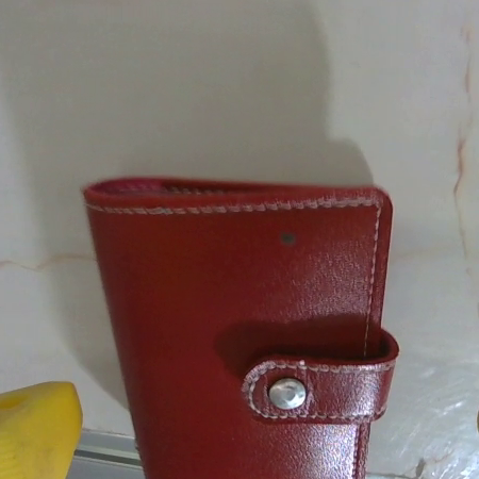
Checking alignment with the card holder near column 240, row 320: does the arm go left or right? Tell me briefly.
Going by the photo, left.

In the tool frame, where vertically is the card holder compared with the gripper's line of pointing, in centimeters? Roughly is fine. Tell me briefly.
Estimate: 1 cm up.

